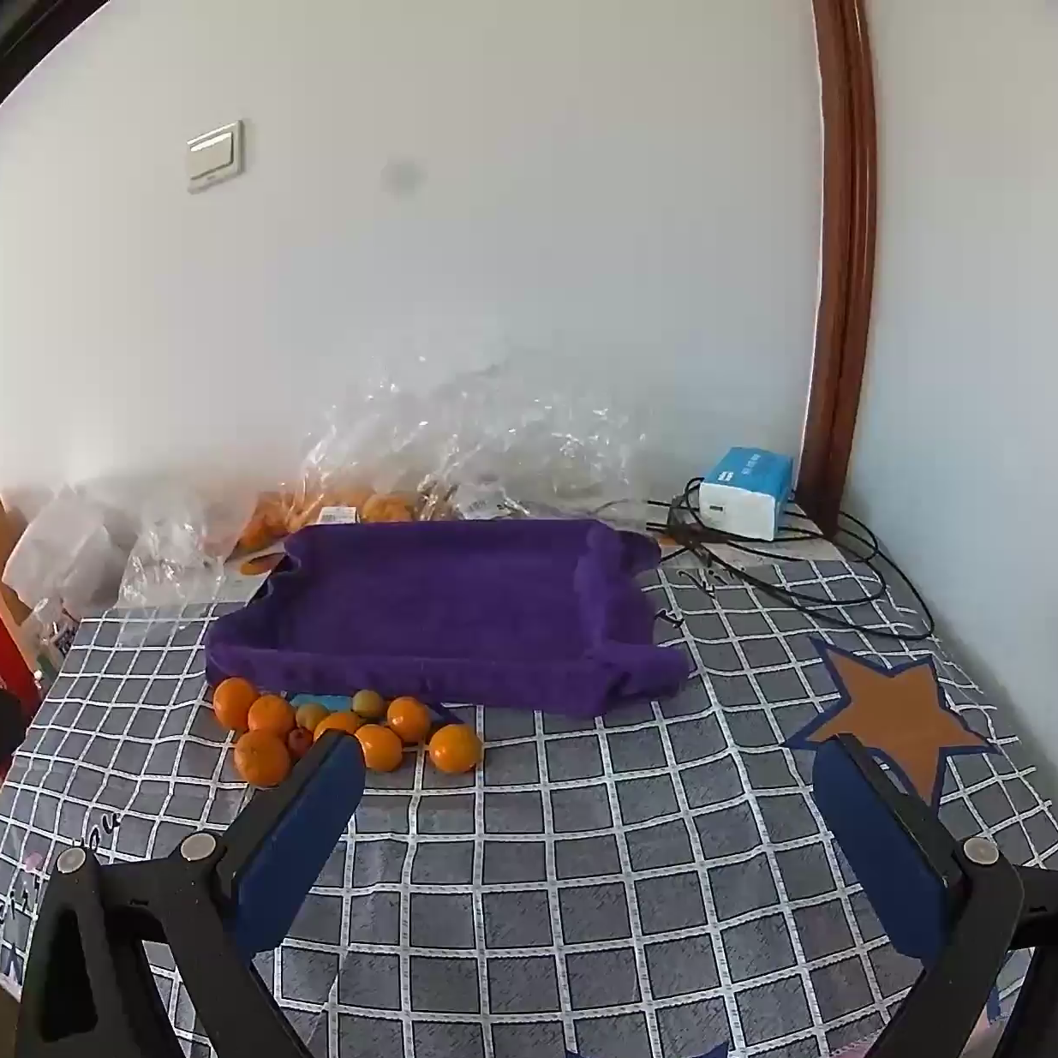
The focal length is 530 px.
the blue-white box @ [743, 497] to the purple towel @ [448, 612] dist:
0.33m
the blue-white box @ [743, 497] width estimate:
0.09m
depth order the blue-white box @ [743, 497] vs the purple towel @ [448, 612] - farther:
the blue-white box
